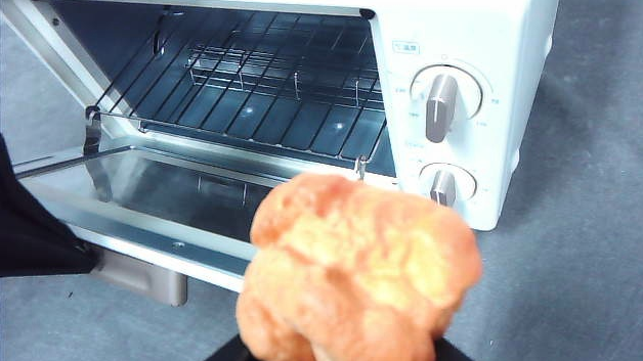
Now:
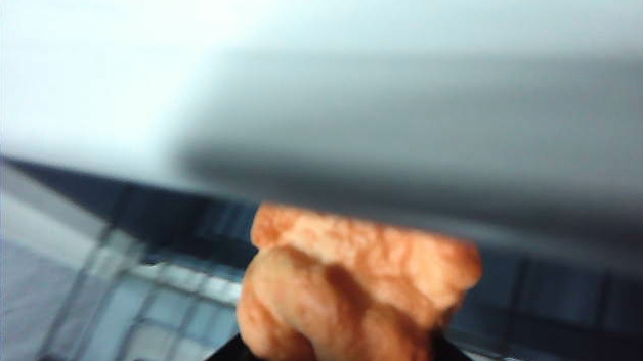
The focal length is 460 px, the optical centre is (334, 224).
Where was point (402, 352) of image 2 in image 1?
moved
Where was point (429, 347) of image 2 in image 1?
on the gripper
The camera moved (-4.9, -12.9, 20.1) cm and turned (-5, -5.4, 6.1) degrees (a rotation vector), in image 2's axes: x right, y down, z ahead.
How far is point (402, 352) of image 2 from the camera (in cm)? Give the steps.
In image 1: it moved, so can't triangulate
Depth by eye ≈ 9.0 cm
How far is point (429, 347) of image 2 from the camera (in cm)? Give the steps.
In image 1: it moves with the camera, so can't triangulate
Depth by eye ≈ 9.9 cm
